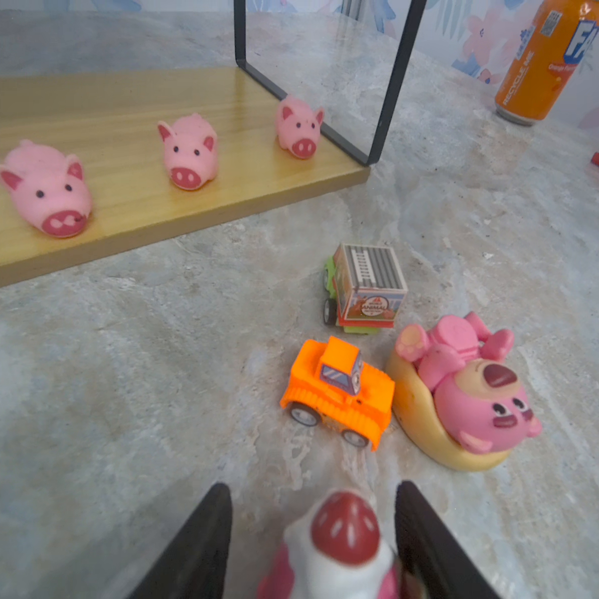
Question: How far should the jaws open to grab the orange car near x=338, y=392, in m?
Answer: 0.040 metres

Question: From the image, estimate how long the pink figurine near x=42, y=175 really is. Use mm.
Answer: 51 millimetres

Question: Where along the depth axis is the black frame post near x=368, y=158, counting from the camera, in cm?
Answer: 25.7 centimetres

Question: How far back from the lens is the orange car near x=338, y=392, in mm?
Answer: 129 millimetres

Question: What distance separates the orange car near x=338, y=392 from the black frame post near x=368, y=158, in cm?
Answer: 18.9 centimetres

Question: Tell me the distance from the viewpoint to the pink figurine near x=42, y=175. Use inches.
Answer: 6.0 inches

